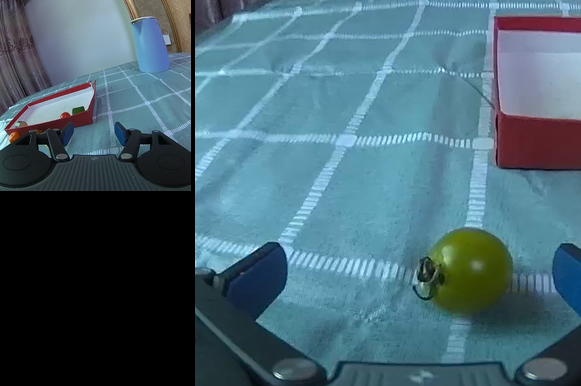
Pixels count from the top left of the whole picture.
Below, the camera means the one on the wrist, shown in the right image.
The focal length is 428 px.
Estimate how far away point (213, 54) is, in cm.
46.0
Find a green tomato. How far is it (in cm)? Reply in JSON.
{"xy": [471, 277], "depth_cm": 14.5}
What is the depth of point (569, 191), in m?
0.21
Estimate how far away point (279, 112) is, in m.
0.31
